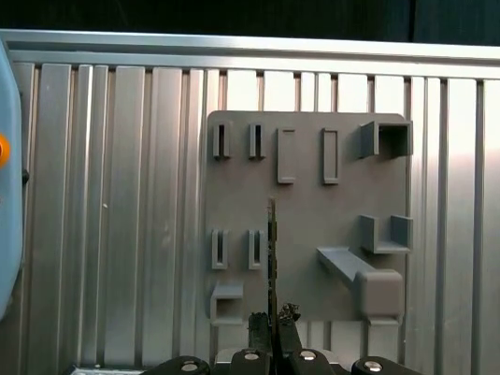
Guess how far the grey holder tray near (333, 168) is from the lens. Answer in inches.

Approximately 14.9 inches.

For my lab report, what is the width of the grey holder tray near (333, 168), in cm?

That'd be about 20.0 centimetres.

